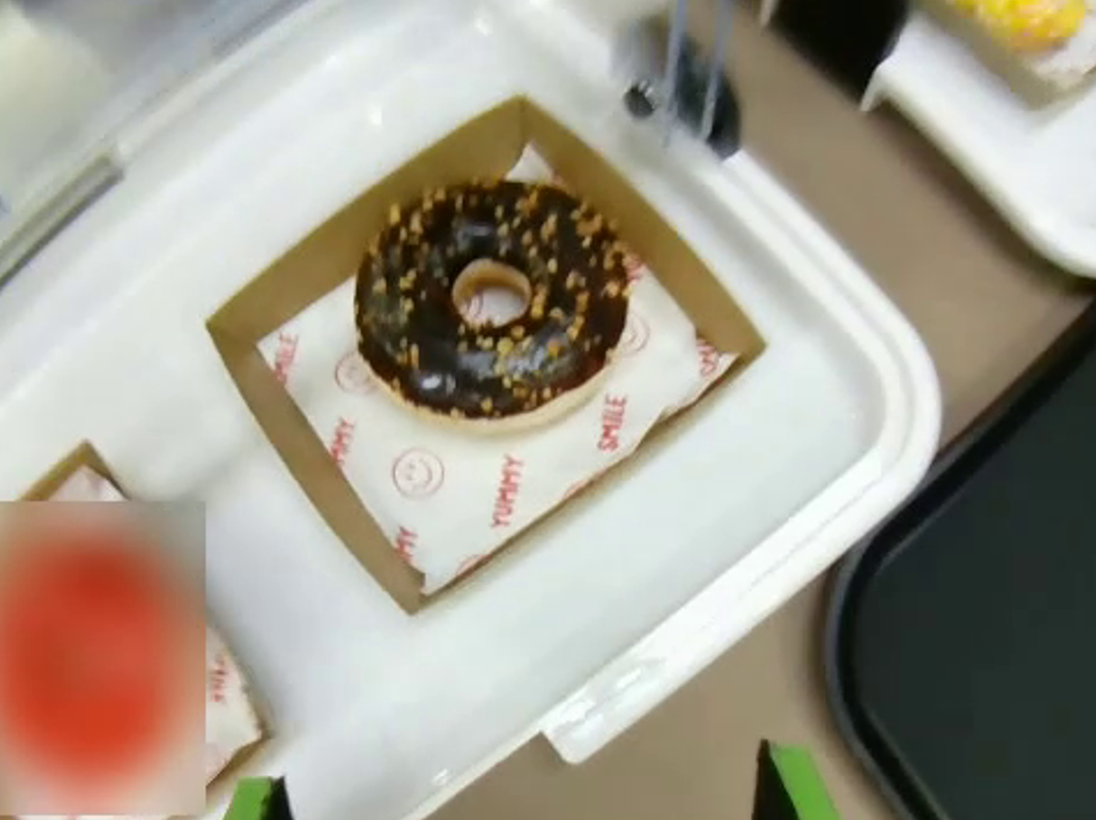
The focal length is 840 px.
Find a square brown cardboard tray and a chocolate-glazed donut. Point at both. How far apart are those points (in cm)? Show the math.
Square brown cardboard tray: at (484, 148), depth ≈ 28.4 cm
Chocolate-glazed donut: at (463, 239), depth ≈ 26.7 cm
Gap across the image ≈ 4.3 cm
Depth gap = 28.4 − 26.7 = 1.7 cm
Total distance = √(gap across the image² + depth gap²) = √(4.3² + 1.7²) = 4.6 cm
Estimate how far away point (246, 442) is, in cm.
30.8
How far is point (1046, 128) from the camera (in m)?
0.263
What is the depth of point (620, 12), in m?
0.306
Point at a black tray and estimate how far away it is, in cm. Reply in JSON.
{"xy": [1013, 622], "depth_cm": 25.1}
